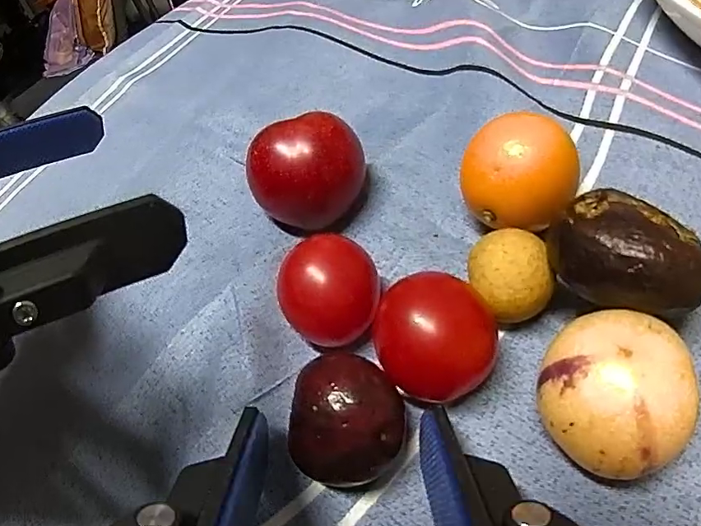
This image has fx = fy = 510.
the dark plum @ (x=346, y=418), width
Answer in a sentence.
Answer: The dark plum @ (x=346, y=418) measures 2.8 cm across.
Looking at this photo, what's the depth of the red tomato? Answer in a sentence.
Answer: In this image, the depth of the red tomato is roughly 11.5 cm.
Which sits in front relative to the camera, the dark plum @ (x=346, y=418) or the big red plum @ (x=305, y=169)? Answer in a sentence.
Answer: In the depth comparison of the dark plum @ (x=346, y=418) and the big red plum @ (x=305, y=169), the closer one is the dark plum.
